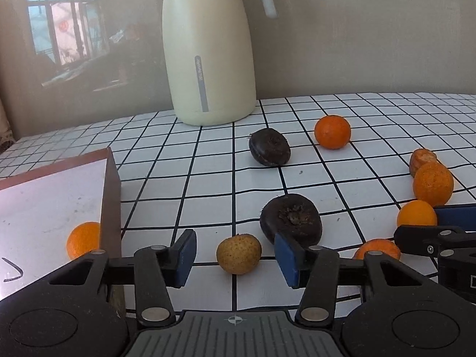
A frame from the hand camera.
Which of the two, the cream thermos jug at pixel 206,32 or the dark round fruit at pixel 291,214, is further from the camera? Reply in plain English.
Between the cream thermos jug at pixel 206,32 and the dark round fruit at pixel 291,214, the one lying at greater depth is the cream thermos jug.

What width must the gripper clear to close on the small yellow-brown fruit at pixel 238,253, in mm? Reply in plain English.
The span of the small yellow-brown fruit at pixel 238,253 from edge to edge is 28 millimeters.

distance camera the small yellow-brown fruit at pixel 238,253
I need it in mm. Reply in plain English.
The estimated depth of the small yellow-brown fruit at pixel 238,253 from the camera is 157 millimeters.

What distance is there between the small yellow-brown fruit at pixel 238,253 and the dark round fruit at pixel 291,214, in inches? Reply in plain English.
Taking depth into account, the small yellow-brown fruit at pixel 238,253 and the dark round fruit at pixel 291,214 are 1.8 inches apart.

